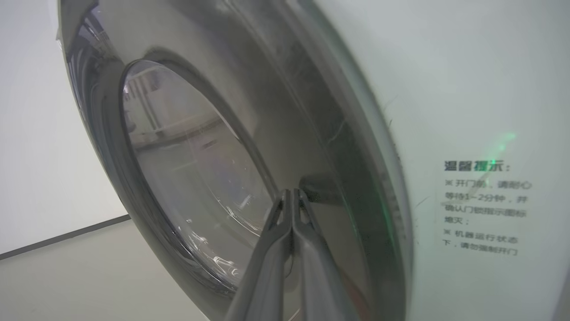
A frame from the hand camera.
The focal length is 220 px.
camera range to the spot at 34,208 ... 0.991 metres
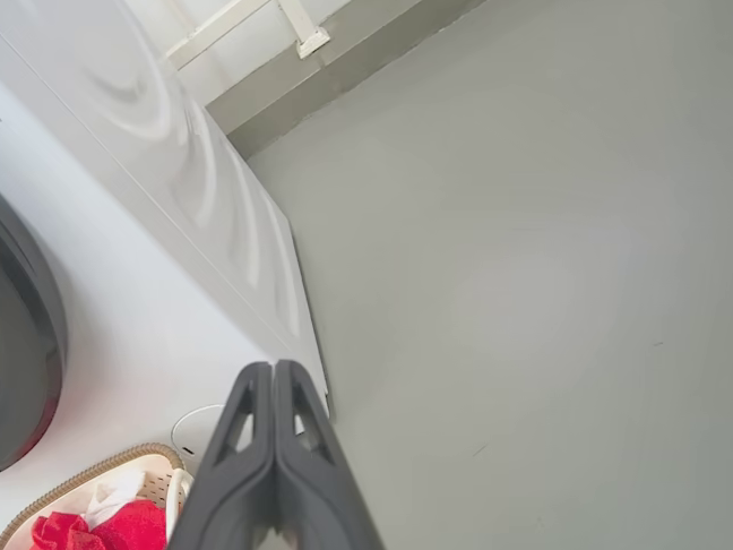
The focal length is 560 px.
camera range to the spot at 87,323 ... 0.462 metres
